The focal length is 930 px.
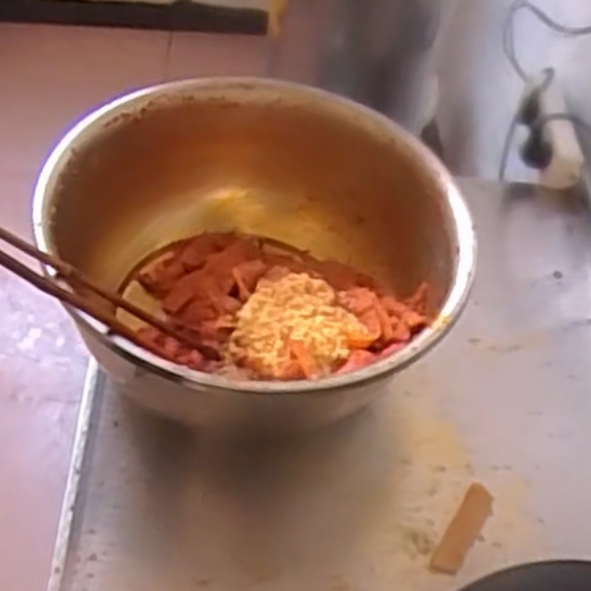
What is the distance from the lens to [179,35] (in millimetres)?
2381

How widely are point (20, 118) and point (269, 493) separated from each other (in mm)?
1613

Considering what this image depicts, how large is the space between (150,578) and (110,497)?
84mm

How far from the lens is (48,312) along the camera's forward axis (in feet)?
5.627

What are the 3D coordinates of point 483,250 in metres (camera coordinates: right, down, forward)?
(0.211, -0.052, 1.083)

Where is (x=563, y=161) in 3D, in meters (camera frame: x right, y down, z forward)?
(0.318, -0.161, 1.145)

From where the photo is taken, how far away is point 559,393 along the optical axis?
96.2 centimetres

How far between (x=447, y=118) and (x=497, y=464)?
3.210 feet

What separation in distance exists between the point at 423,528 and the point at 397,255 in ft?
0.882

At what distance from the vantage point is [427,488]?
0.871 m

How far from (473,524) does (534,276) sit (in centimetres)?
32.6

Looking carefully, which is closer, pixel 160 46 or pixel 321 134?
pixel 321 134

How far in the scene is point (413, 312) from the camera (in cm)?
89.8

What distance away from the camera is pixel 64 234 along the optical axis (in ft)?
3.308

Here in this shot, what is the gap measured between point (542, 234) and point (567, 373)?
20.8cm

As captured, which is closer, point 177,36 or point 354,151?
point 354,151

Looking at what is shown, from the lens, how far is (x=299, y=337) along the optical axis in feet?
2.749

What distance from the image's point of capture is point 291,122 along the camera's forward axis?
0.969m

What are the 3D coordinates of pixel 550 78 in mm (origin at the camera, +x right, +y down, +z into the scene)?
(333, -287, 1253)

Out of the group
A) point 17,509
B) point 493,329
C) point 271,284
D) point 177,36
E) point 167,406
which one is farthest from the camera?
point 177,36

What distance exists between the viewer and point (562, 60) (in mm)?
1243

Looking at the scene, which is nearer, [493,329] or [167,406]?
[167,406]

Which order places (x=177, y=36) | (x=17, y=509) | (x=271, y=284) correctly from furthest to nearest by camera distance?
(x=177, y=36)
(x=17, y=509)
(x=271, y=284)
